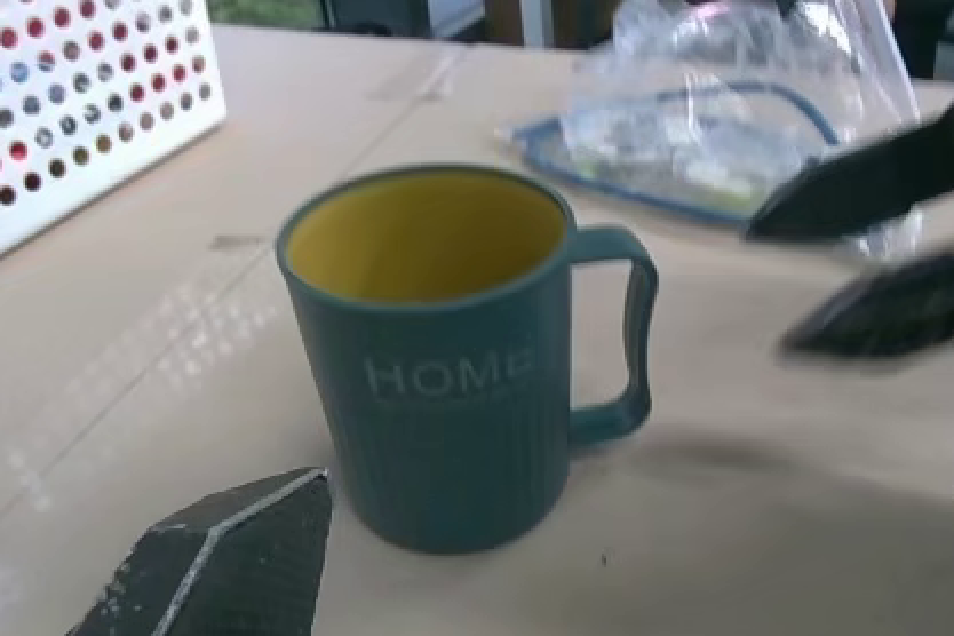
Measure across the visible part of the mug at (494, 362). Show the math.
Physical span: about 10.9 cm
Edge pixels: (437, 165), (541, 520)
Span in pixels = sqrt((541 - 437)^2 + (520 - 165)^2) = 370 px
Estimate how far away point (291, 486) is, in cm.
8.8
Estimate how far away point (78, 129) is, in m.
0.444
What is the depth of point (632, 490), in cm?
27.5
